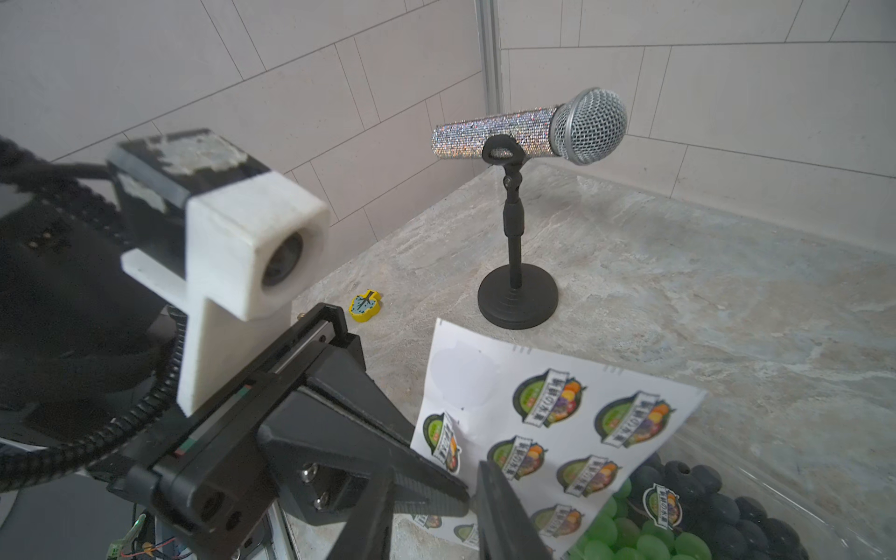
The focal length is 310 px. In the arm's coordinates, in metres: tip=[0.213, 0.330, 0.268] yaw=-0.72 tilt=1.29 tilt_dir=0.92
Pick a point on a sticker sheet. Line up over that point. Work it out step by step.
Sticker sheet: at (484, 379)
Spot straight below the gripper: (453, 506)
Offset right in the picture ≈ 0.018 m
Offset up in the picture ≈ 0.020 m
Picture right, in the arm's axes = (cos(yaw), sin(yaw)) = (cos(-0.72), sin(-0.72)) = (0.752, -0.659)
Picture up, in the arm's axes = (-sin(yaw), cos(yaw)) = (0.659, 0.752)
Move = offset right * picture right + offset up * picture up = 0.018 * (0.752, -0.659) + 0.020 * (0.659, 0.752) = (0.027, 0.003) m
Target = tip + move = (0.213, 0.330) + (0.027, 0.003) = (0.240, 0.333) m
Distance to move = sqrt(0.027^2 + 0.003^2) = 0.027 m
Already lined up (within 0.02 m)? 0.027 >= 0.02, so no
